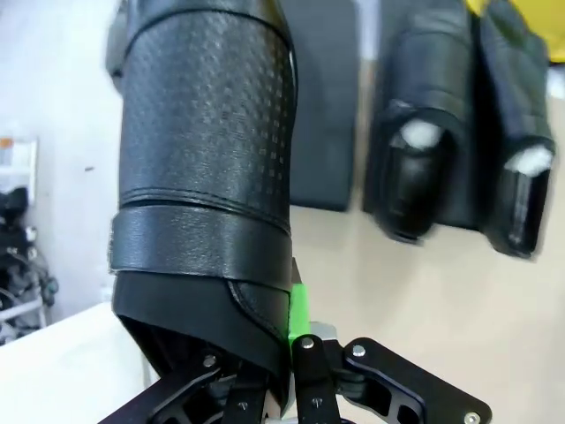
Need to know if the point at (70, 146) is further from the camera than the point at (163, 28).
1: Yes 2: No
1
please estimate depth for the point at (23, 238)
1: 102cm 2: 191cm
2
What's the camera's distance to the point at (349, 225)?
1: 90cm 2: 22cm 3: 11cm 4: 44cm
4
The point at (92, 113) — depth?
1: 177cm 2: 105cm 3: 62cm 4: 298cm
1
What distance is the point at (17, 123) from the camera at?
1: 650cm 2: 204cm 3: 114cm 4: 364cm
2
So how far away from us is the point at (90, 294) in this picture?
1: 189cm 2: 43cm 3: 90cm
1
